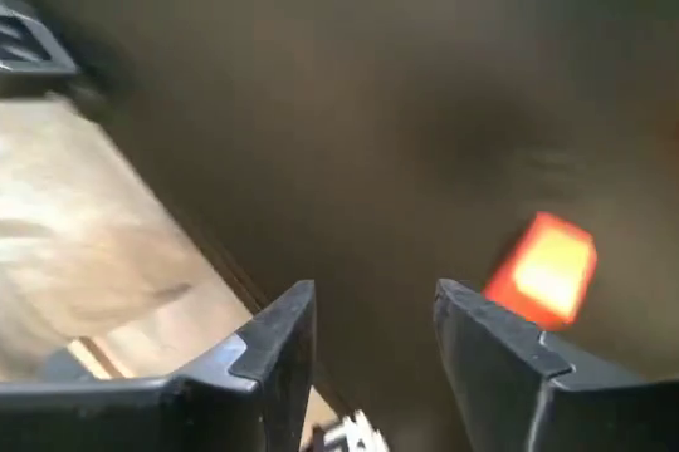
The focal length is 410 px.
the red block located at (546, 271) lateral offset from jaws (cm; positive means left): -9
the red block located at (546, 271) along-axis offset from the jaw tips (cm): 9
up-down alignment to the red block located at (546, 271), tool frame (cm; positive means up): -4
